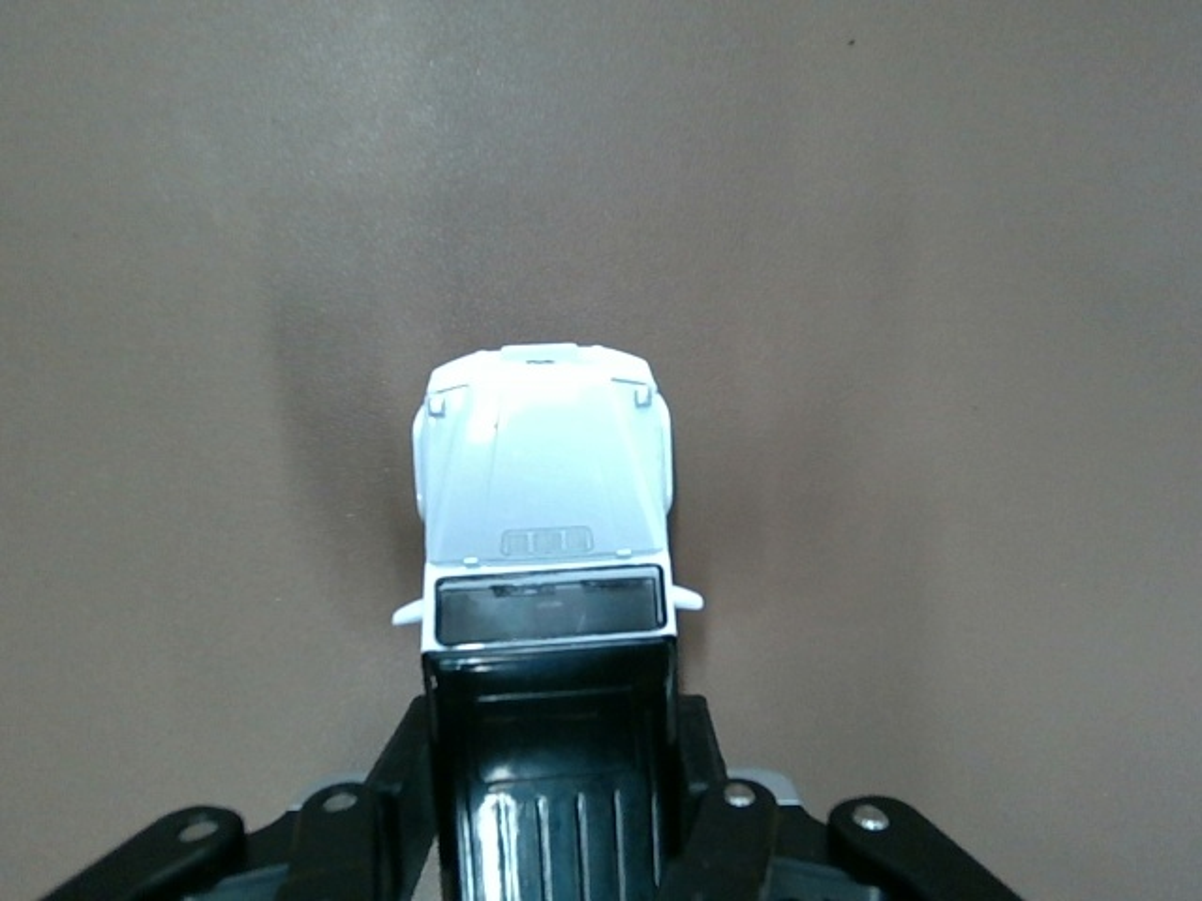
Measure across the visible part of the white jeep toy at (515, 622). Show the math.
True size ≈ 4.5 cm
Opposite edges: (421, 625), (675, 618)
Size in pixels = √((675 − 421)² + (625 − 618)²) = 254 px
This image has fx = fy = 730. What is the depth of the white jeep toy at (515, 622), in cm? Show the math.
Distance = focal length × true size ÷ size in pixels = 730 × 4.5 ÷ 254 = 12.9 cm
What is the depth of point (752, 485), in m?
0.172
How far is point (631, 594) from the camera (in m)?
0.132
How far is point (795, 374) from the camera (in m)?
0.170
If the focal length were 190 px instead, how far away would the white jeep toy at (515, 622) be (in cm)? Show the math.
Distance = focal length × true size ÷ size in pixels = 190 × 4.5 ÷ 254 = 3.4 cm
